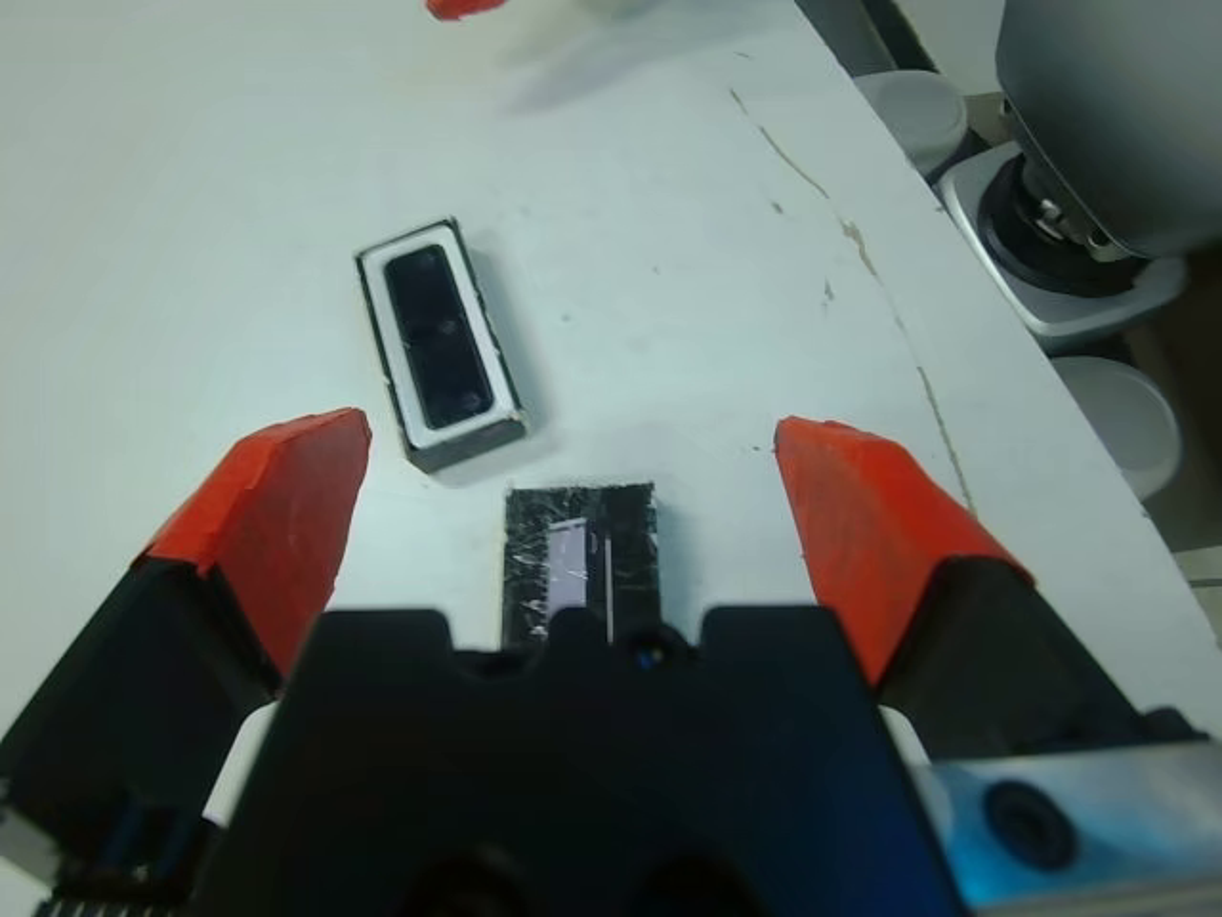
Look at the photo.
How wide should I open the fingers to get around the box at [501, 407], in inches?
It's about 1.9 in across.
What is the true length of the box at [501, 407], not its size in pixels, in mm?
106 mm end to end.
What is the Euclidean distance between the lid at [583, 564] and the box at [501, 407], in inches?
2.9 in or so.
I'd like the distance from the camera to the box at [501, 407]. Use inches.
Maybe 9.3 in.
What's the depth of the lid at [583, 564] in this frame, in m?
I'd estimate 0.215 m.
